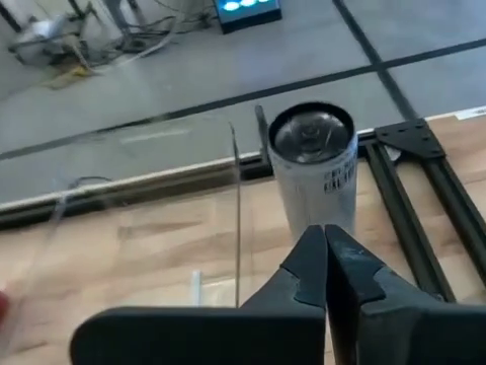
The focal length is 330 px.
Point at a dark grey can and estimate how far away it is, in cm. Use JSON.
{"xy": [312, 161], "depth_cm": 19.1}
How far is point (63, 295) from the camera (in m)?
0.33
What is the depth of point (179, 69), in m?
2.19
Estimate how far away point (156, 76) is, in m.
2.19
